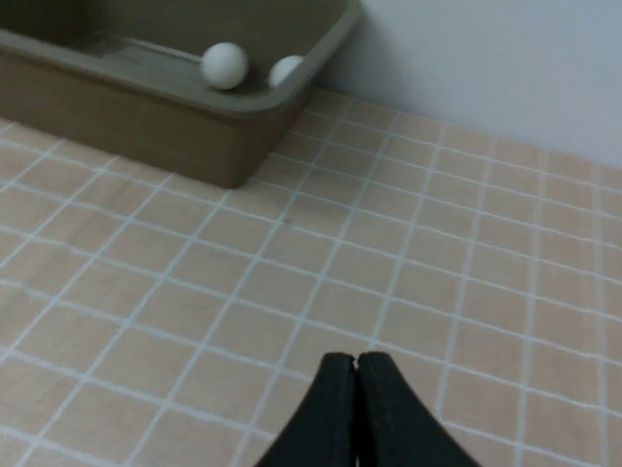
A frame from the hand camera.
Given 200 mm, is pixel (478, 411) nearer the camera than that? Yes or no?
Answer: no
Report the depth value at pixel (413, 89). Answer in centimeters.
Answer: 56.1 cm from the camera.
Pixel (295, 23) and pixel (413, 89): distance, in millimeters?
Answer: 126 mm
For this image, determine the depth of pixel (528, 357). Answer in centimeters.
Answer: Pixel (528, 357) sits about 36.7 cm away.
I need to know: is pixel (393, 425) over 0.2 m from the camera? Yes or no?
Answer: no
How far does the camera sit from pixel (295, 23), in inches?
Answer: The camera is 21.2 in from pixel (295, 23).
